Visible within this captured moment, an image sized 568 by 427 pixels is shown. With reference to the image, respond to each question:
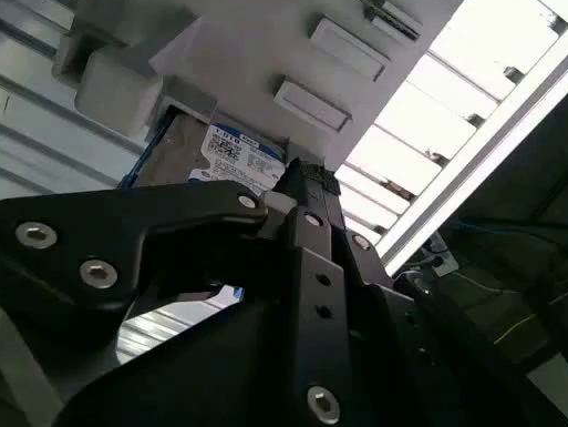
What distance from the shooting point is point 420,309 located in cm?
10.1

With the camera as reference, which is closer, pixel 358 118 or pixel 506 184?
pixel 358 118

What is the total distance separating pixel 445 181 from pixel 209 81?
0.674ft

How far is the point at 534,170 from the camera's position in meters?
1.232

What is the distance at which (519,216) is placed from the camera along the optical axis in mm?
1312

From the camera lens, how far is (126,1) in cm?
28.6

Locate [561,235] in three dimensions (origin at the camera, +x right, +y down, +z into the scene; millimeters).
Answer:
(842, 67, 1329)

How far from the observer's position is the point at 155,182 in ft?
0.705

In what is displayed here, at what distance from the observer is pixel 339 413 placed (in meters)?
0.063

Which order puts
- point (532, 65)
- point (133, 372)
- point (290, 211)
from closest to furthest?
point (133, 372)
point (290, 211)
point (532, 65)

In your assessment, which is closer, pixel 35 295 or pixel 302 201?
pixel 35 295

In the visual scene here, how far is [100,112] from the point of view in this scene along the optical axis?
185mm

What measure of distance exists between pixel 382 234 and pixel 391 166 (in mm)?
68

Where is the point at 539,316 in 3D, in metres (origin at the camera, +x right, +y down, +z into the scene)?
(0.811, 0.327, 1.390)

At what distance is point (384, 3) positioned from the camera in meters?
0.266

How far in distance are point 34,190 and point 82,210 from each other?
1.122 ft

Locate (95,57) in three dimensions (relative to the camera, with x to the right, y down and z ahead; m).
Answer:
(-0.076, -0.063, 0.176)

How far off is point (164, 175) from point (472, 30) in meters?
0.232

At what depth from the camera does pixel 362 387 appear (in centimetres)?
8.2

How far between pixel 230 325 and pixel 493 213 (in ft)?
4.528

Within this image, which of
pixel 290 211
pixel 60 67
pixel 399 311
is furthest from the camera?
pixel 60 67

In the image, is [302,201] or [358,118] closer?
[302,201]

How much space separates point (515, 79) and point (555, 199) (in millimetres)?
1138
